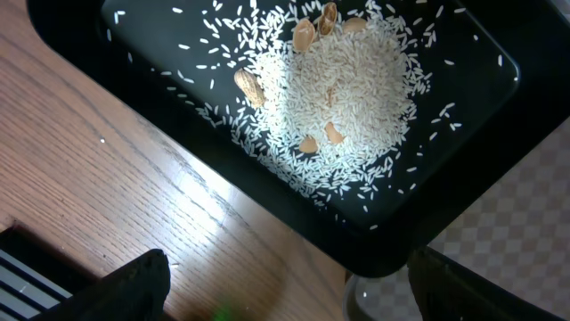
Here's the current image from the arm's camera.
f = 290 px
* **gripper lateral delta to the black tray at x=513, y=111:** right 6.1 inches
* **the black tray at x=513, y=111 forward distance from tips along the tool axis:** 4.7 inches
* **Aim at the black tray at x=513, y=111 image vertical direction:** up
